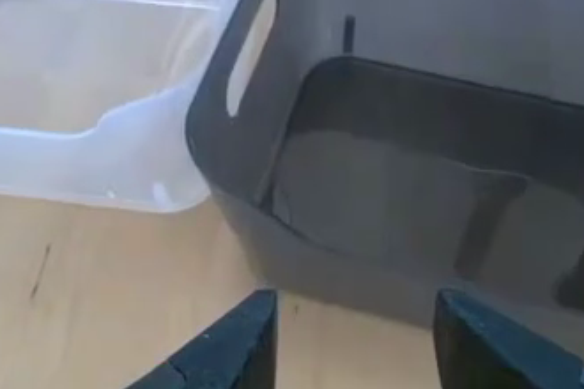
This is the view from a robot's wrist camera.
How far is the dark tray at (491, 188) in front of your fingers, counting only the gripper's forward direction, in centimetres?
14.4 cm

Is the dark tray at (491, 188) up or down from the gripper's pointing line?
down

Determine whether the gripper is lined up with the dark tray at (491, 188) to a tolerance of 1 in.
no

